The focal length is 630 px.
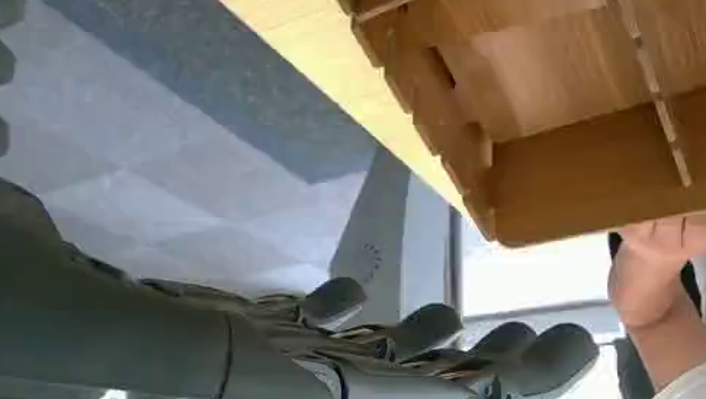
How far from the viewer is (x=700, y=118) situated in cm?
27.2

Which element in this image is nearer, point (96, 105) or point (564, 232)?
point (564, 232)

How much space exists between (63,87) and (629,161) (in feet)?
5.620

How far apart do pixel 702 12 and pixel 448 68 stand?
11.9 cm

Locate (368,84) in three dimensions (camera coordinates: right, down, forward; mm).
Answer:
(12, -79, 432)

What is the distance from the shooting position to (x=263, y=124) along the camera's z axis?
179.5 cm

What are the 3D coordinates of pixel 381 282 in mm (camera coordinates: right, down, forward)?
(65, 175, 1351)

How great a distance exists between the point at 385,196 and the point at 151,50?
2.167ft

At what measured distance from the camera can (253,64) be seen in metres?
1.552

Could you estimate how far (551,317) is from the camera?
3274mm

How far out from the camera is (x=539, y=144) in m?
0.320

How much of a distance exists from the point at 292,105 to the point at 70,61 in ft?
1.785

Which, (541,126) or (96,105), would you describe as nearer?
(541,126)

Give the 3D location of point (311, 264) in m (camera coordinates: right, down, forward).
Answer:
(-0.170, 0.284, 2.818)

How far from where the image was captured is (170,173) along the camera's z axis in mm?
2107

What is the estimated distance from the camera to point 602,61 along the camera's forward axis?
0.282 metres

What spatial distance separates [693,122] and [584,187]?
58mm

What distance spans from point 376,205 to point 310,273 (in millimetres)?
1535

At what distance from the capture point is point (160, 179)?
2.154 meters

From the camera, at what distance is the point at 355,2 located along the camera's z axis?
254 mm
